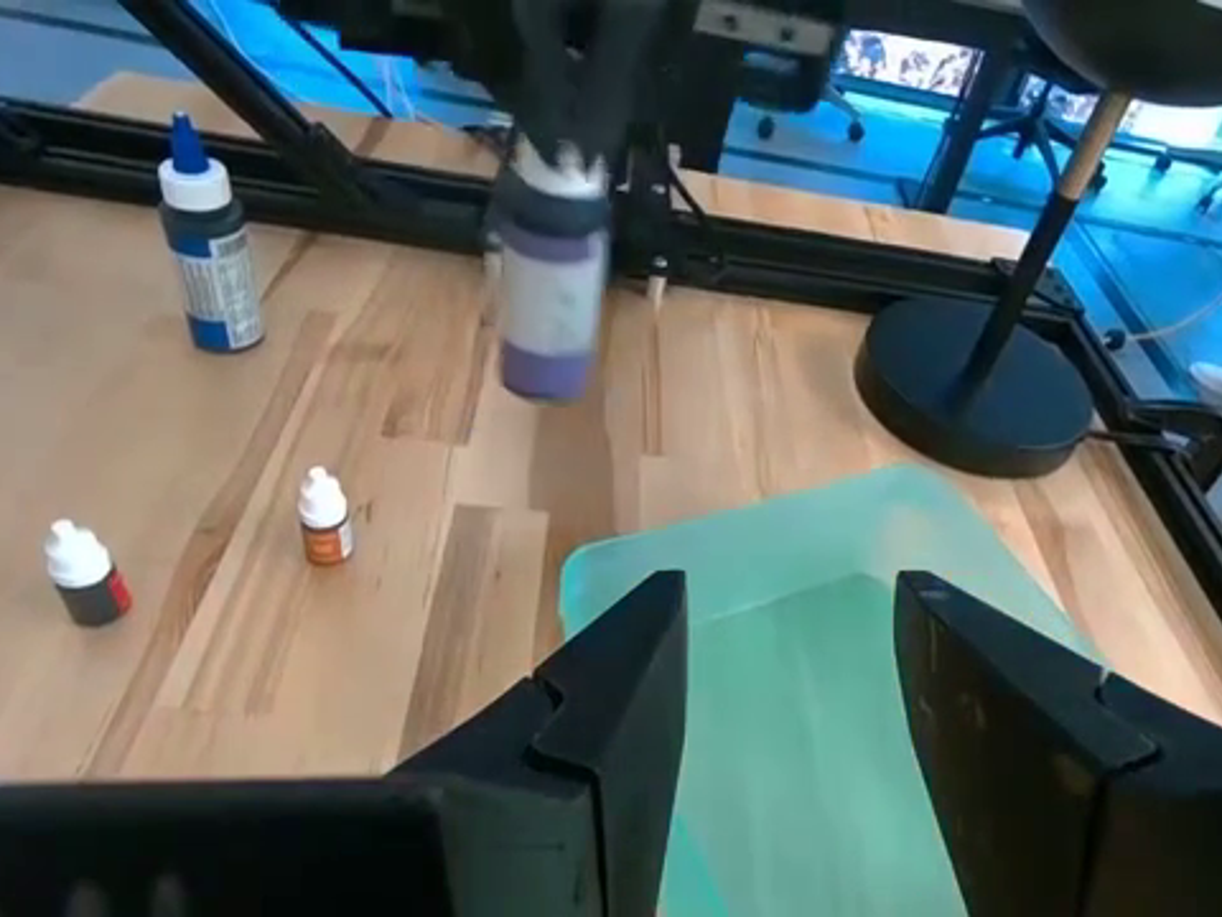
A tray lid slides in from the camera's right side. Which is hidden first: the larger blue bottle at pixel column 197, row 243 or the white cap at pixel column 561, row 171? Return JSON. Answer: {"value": "the white cap"}
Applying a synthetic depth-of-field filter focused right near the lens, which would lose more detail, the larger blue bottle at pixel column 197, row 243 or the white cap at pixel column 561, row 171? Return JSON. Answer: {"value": "the larger blue bottle"}
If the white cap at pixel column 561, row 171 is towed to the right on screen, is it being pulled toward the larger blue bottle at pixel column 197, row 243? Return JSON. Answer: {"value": "no"}
